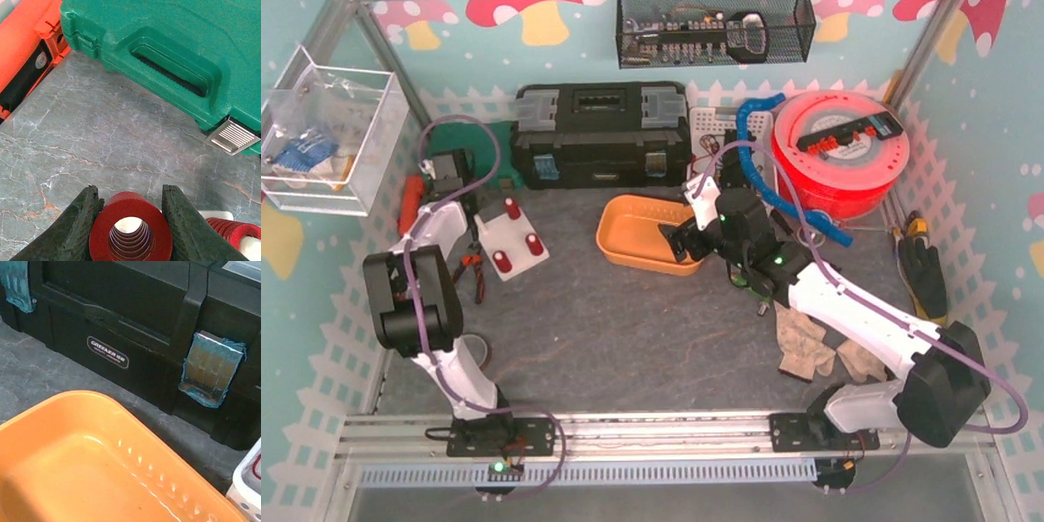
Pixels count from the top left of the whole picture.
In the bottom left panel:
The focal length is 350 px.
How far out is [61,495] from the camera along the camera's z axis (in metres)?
0.340

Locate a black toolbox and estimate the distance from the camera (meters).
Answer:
[157,307], 0.336 meters

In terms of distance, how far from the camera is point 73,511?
12.98 inches

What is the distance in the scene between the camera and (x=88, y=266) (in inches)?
13.96

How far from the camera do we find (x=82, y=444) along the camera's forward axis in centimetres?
38.4

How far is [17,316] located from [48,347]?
0.058m

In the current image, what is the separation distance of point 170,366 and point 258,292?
0.350 feet

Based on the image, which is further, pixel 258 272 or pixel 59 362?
pixel 59 362

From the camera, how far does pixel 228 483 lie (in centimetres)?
37.2

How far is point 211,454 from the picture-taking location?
15.59 inches

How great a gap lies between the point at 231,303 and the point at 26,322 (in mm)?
286

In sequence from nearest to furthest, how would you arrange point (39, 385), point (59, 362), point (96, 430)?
1. point (96, 430)
2. point (39, 385)
3. point (59, 362)

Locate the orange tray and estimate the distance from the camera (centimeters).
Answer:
[112, 514], 33.3 centimeters

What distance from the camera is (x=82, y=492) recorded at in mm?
345

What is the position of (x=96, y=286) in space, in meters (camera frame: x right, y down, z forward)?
(-0.036, -0.106, 0.364)

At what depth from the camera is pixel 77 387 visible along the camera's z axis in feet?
1.453

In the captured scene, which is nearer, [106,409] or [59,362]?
[106,409]

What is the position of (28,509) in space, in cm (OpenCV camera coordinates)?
(-9.9, 11.5, 32.5)

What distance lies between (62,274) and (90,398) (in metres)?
0.138
